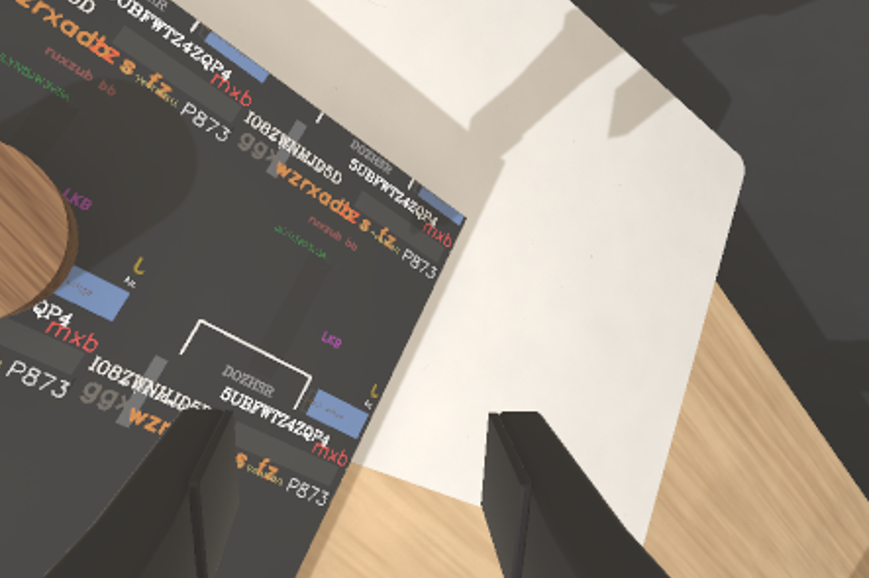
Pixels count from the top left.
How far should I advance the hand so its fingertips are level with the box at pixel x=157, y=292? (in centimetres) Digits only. 6.2
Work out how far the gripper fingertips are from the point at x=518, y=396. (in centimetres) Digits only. 17.5
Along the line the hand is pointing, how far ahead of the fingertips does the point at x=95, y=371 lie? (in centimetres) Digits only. 4.9
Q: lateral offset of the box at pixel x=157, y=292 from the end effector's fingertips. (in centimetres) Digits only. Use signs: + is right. -6.4
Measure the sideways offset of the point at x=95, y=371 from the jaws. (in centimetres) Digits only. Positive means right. -7.9
